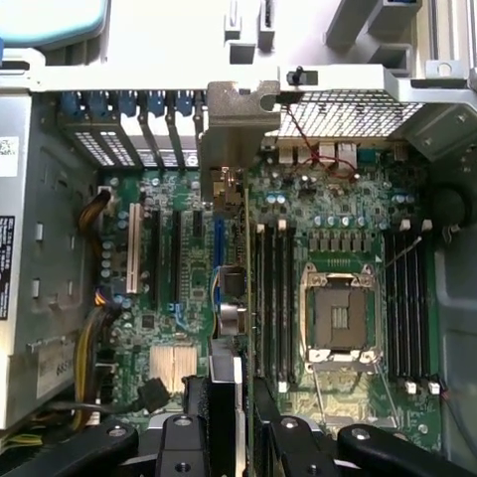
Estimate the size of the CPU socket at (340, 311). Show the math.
Actual size ~ 8.8 cm
Edge pixels: (339, 367), (341, 272)
Size in pixels = sqrt((341 - 339)**2 + (367 - 272)**2) = 95 px
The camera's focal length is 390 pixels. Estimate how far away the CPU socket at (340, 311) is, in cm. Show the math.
Distance from the camera = focal length * actual size / size in pixels = 390 * 8.8 / 95 = 36.1 cm
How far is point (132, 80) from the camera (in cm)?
24.5
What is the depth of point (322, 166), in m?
0.38
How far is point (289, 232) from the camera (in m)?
0.38
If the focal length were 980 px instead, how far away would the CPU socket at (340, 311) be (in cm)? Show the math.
Distance from the camera = focal length * actual size / size in pixels = 980 * 8.8 / 95 = 90.8 cm
